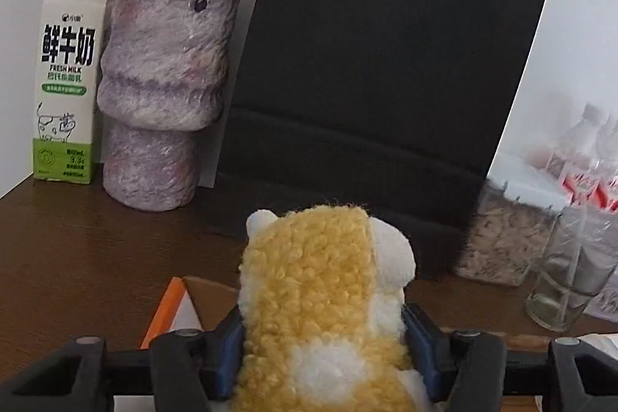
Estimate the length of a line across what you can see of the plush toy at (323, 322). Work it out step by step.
True size ≈ 4.3 cm
Edges: (243, 317), (403, 327)
Size in pixels = √((403 - 243)² + (327 - 317)²) = 160 px
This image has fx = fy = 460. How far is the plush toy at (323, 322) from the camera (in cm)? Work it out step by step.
Distance = focal length · true size / size in pixels = 460 · 4.3 / 160 = 12.4 cm
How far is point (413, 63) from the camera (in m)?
0.396
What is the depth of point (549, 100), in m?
0.519
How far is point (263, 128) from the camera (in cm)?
41.7
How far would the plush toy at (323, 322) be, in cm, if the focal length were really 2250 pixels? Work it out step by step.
Distance = focal length · true size / size in pixels = 2250 · 4.3 / 160 = 60.5 cm
